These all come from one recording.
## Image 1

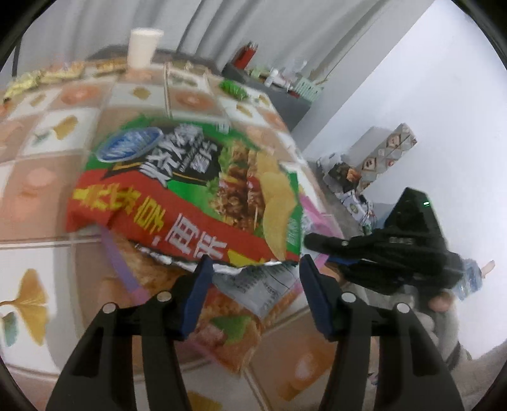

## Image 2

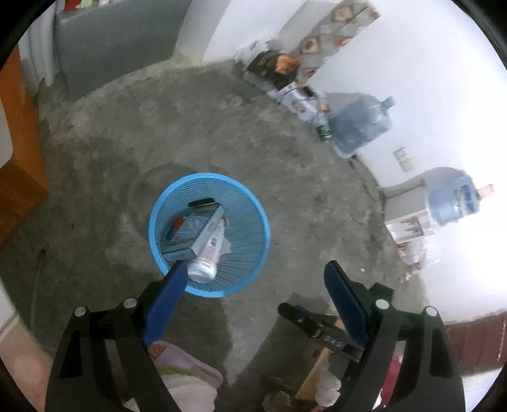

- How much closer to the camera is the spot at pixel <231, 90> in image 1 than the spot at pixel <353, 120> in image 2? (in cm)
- 56.5 centimeters.
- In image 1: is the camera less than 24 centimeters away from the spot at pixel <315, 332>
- Yes.
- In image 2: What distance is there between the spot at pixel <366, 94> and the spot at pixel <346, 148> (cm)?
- Roughly 39.5 centimeters.
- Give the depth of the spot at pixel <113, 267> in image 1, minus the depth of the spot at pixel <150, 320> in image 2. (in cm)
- 4.7 centimeters.
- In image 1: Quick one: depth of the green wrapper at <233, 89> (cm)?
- Roughly 35.7 centimeters.
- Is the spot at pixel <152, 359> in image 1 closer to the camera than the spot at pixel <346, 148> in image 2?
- Yes.
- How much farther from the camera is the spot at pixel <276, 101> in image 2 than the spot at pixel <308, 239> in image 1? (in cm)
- 74.8 centimeters.
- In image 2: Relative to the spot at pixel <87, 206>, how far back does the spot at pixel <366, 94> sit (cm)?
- Roughly 47.4 centimeters.
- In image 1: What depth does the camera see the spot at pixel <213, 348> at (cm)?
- Roughly 10.7 centimeters.
